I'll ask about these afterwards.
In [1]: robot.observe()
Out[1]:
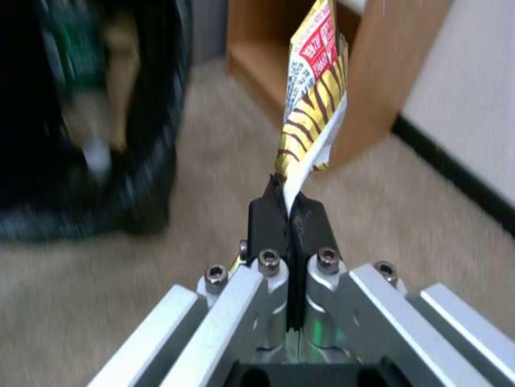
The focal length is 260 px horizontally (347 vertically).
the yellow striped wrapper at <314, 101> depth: 0.13 meters
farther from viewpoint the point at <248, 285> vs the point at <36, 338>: The point at <36, 338>
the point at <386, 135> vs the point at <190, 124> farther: The point at <386, 135>
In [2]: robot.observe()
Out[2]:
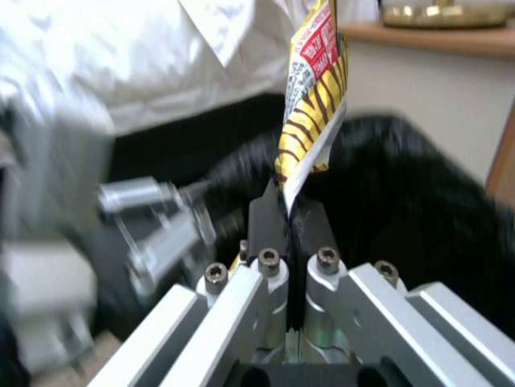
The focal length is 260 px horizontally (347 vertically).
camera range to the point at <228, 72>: 0.57 meters
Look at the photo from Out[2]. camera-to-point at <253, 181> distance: 0.19 meters
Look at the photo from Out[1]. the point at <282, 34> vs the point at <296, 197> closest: The point at <296, 197>
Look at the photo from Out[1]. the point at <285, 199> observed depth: 0.12 meters
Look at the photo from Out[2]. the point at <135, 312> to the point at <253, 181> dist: 0.10 meters
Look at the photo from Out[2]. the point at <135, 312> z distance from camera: 0.14 meters
